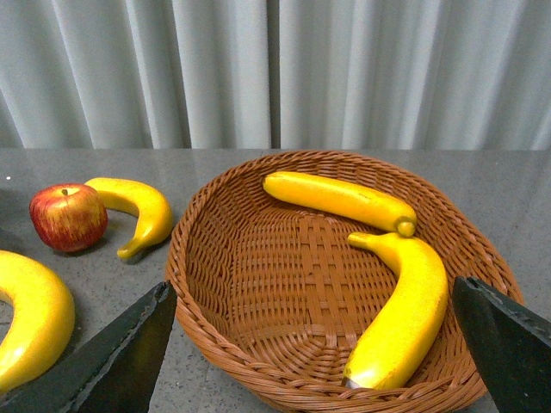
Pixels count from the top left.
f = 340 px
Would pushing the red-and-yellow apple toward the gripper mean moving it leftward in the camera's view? no
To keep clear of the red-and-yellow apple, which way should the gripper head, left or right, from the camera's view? right
